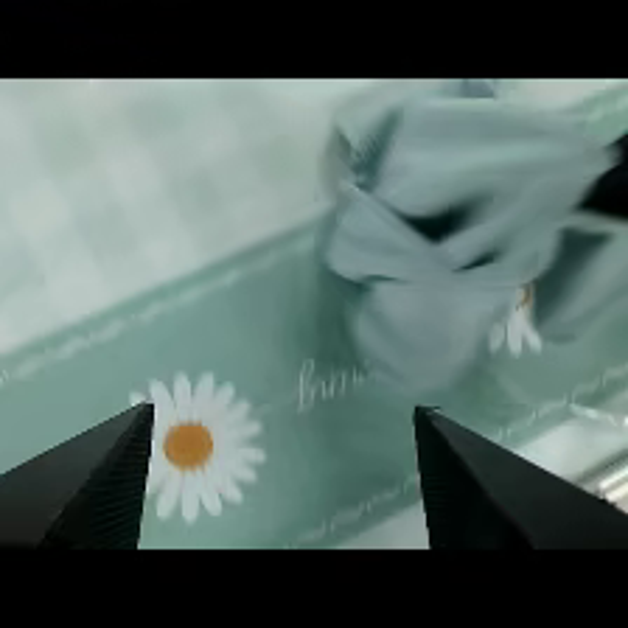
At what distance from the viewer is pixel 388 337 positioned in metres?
0.569

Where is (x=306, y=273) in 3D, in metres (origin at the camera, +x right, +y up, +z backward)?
(0.012, 0.043, -0.564)

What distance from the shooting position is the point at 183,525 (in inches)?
20.63

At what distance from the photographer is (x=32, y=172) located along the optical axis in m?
0.533

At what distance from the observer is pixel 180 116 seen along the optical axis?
56.1 cm

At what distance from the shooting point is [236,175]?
0.563m

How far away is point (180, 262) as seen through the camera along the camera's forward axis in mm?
546

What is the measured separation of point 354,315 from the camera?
0.567 m

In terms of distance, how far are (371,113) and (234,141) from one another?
0.125 metres

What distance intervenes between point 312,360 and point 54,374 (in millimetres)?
203

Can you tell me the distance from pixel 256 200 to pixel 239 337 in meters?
0.117

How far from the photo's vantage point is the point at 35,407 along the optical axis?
512mm

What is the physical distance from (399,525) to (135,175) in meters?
0.359

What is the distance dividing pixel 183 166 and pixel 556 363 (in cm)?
36.5

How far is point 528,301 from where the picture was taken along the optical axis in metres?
0.598

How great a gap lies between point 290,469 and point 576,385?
0.267 metres

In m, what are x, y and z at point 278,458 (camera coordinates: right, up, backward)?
(-0.011, -0.108, -0.542)

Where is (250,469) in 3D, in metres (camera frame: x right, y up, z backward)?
(-0.033, -0.116, -0.537)
